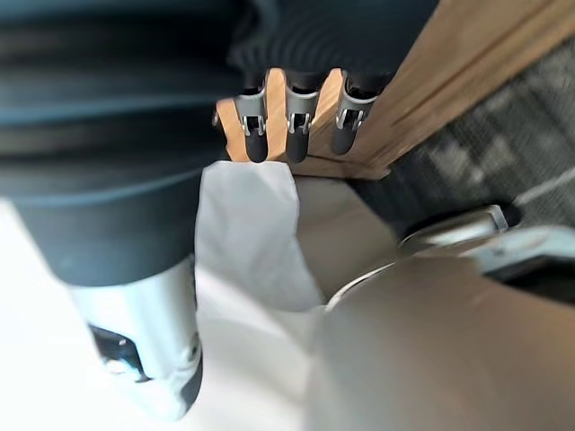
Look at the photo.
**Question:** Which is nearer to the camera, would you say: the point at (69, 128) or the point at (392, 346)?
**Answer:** The point at (69, 128)

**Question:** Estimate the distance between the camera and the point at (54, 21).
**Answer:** 33mm

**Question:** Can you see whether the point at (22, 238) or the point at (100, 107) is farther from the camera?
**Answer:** The point at (22, 238)

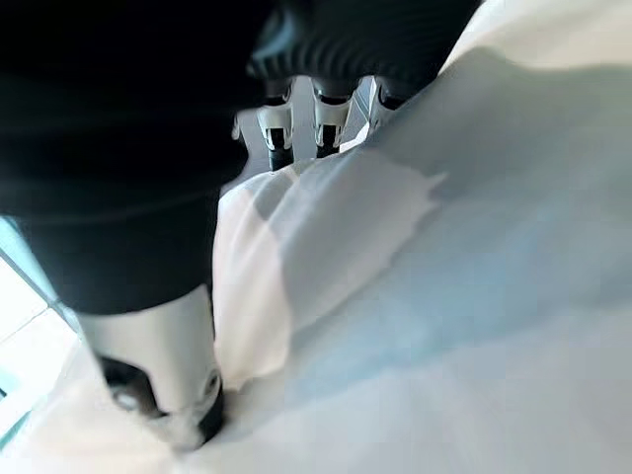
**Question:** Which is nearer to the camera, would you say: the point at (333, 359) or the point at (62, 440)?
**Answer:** The point at (333, 359)

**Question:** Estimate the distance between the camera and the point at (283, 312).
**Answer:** 88mm

